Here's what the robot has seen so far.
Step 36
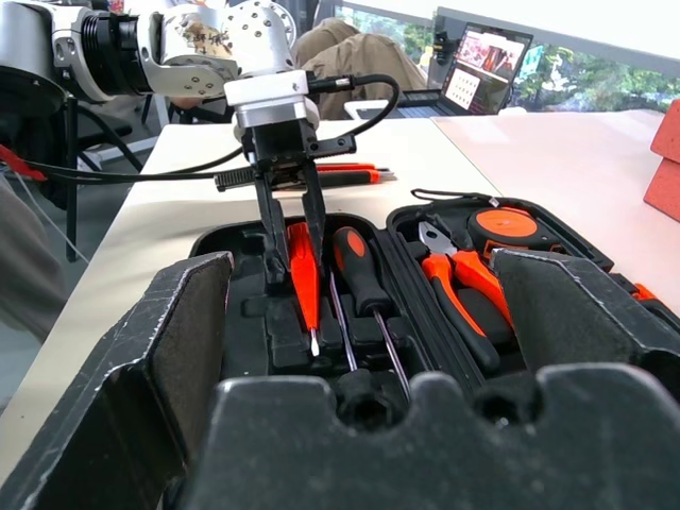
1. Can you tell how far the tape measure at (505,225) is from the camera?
32.8cm
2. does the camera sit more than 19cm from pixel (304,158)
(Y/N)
Y
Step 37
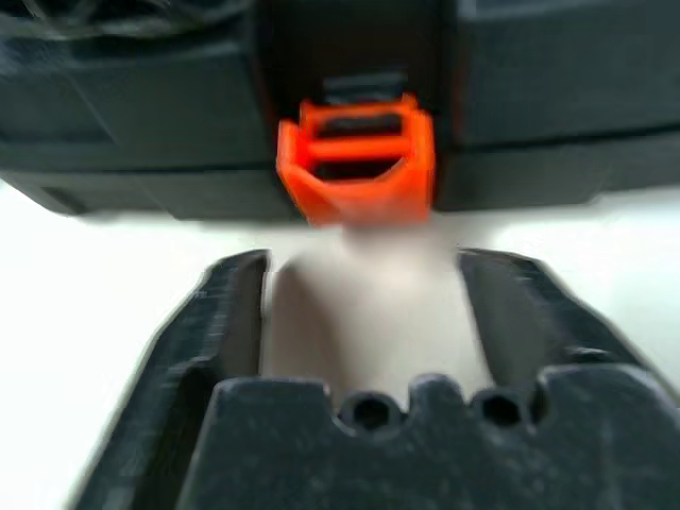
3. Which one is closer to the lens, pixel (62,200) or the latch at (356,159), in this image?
the latch at (356,159)
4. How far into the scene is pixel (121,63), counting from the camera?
6.9cm
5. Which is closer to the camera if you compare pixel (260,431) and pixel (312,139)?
pixel (260,431)
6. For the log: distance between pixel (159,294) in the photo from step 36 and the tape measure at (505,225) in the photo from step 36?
30.5cm
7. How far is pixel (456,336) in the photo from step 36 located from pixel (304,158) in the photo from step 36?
15.0cm
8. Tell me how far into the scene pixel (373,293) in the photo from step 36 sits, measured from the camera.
26.6cm
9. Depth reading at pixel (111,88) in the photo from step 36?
30.6cm
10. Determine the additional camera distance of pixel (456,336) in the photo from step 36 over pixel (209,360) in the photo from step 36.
15.8cm
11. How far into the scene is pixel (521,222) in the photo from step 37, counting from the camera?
11.1cm
